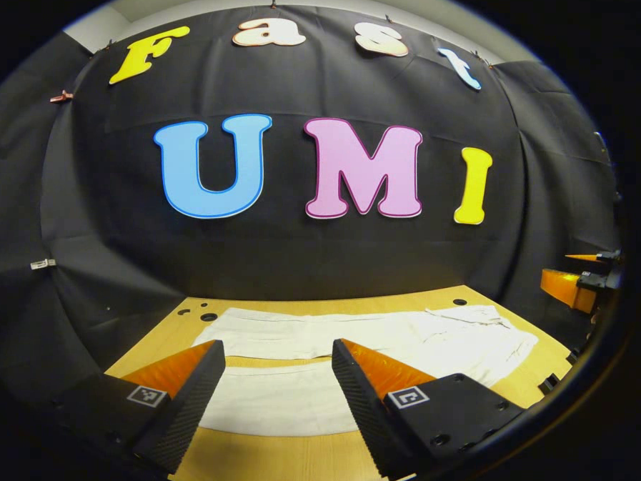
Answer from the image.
Input: Verify: the surface at column 88, row 264 has smaller depth from the camera than the surface at column 376, row 377. Reply YES or NO.
Output: NO
Input: how far away is the surface at column 93, row 301 from the camera in this shot
Report lengths in centimetres.
Output: 41.3cm
Input: What's the distance from my viewpoint to the surface at column 259, row 172, in centimetres?
Output: 47.5cm
